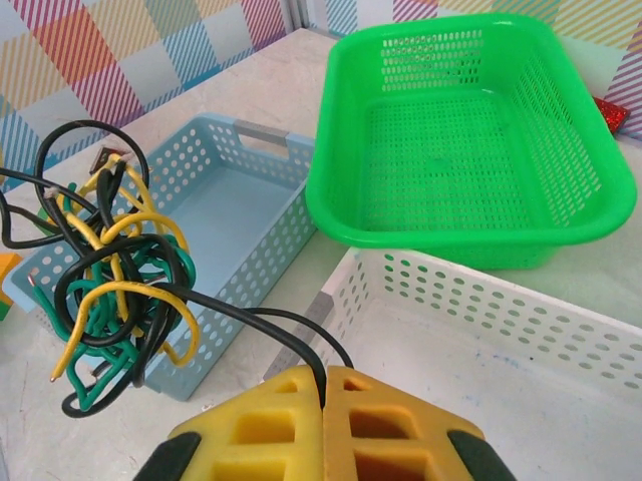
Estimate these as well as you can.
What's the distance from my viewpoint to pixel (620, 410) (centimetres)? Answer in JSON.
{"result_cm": 29.6}
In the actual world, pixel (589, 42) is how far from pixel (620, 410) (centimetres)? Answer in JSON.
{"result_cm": 41.9}
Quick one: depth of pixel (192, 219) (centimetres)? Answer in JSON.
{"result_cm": 50.0}
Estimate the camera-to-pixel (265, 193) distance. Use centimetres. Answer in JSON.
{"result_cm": 50.6}
